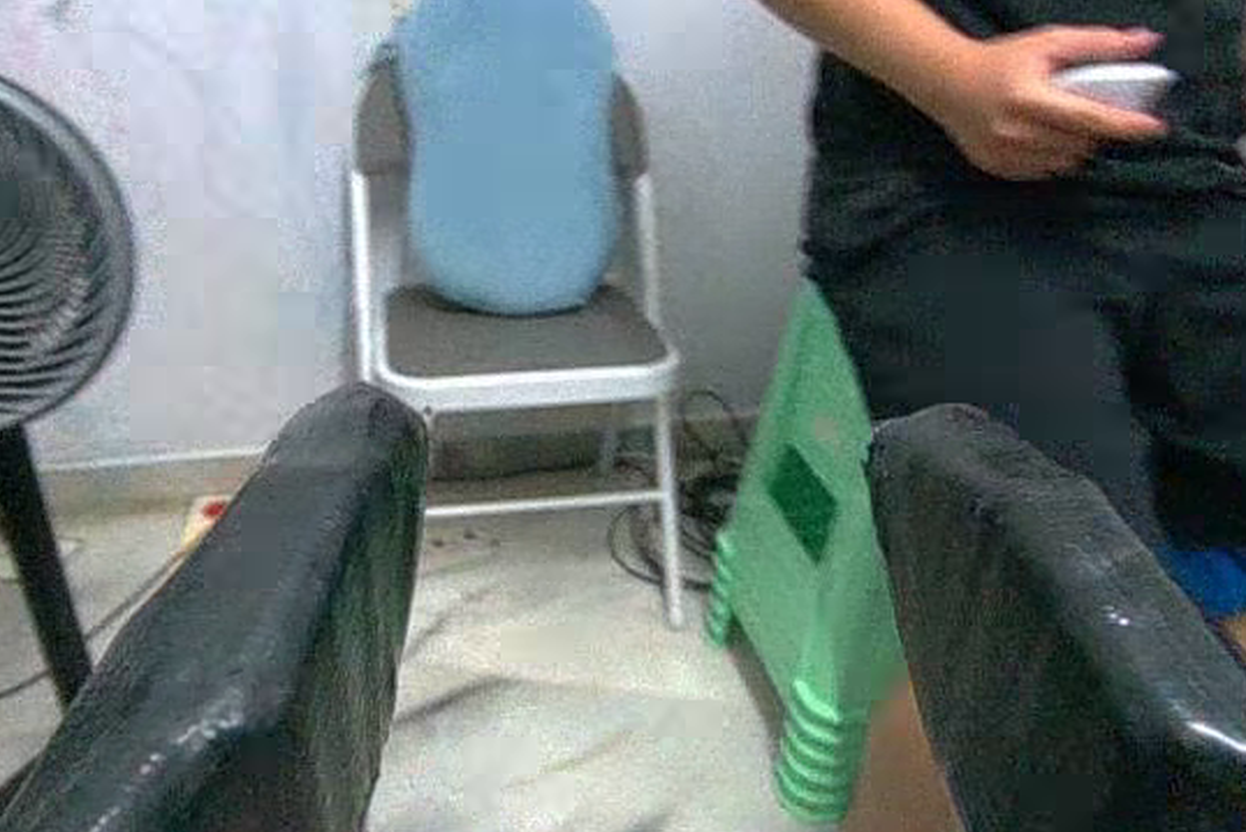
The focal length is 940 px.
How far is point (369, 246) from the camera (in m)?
1.231
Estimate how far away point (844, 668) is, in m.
0.901
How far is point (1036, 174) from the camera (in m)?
0.649
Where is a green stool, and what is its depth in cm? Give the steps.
Location: (797, 564)
Opposite edges: (769, 385), (829, 821)
Size in the image = √((829 - 769)² + (821 - 385)²) = 440 px
Actual size ≈ 45.8 cm
Depth = focal length × actual size / size in the image = 940 × 45.8 / 440 = 97.8 cm
